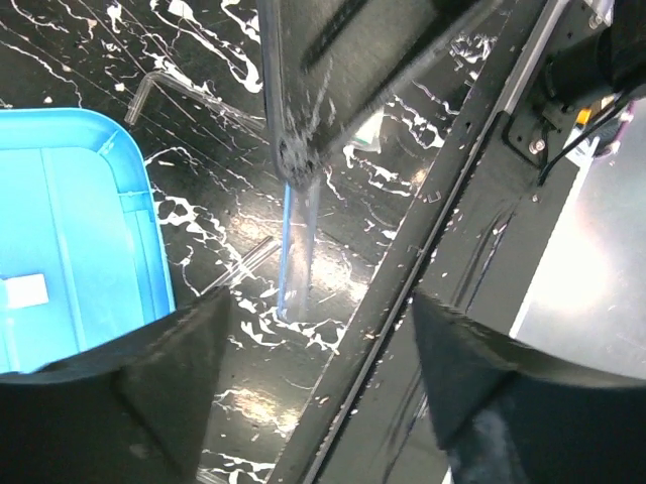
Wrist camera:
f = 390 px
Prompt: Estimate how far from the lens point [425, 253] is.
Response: 38.3 centimetres

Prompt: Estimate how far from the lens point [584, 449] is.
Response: 5.6 centimetres

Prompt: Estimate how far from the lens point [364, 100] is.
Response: 11.3 centimetres

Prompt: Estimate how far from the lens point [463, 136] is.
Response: 39.7 centimetres

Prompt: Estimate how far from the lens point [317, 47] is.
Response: 10.4 centimetres

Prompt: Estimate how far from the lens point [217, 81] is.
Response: 31.6 centimetres

